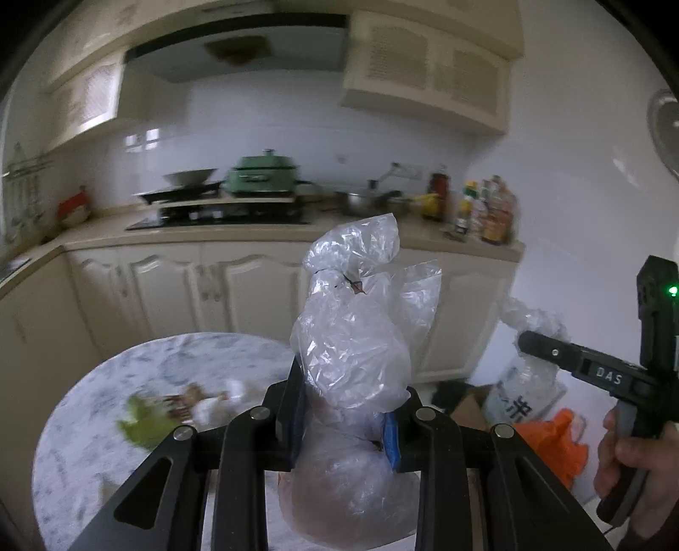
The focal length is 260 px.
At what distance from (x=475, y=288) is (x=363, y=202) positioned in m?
0.573

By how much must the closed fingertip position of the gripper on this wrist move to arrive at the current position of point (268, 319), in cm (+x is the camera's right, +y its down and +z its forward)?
(-27.5, 4.2, 86.8)

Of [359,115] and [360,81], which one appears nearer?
[360,81]

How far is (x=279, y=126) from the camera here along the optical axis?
1.106 metres

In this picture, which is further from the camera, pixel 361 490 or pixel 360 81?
pixel 360 81

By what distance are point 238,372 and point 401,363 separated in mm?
366

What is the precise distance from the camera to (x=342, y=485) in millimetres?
76

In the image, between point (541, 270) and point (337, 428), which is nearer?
point (337, 428)

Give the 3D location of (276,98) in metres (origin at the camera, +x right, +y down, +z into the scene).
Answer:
(-0.320, -0.981, 1.030)

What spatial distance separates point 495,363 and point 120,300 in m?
1.715

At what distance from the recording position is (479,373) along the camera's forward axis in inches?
48.56

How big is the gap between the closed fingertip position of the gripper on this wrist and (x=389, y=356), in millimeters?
51

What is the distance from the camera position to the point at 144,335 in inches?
38.29

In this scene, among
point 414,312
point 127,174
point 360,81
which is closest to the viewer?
point 414,312

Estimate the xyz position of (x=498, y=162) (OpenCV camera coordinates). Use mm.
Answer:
(753, -658, 1025)

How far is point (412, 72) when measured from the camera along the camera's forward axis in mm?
783

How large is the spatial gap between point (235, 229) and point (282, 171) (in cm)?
25.8

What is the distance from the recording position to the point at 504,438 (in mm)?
62

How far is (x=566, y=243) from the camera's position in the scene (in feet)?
2.293

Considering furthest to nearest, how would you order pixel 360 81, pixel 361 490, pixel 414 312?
pixel 360 81
pixel 414 312
pixel 361 490

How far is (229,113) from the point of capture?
103.2 centimetres

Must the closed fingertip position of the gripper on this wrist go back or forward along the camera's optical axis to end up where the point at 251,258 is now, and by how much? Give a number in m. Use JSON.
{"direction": "forward", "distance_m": 0.739}

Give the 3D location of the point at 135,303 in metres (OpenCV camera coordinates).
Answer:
(-0.856, 0.016, 0.893)

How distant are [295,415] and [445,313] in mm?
1090

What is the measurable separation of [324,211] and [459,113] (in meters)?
0.746

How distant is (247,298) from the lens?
0.943 m

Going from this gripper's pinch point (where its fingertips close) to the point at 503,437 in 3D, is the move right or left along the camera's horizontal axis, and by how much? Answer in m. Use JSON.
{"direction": "right", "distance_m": 0.049}
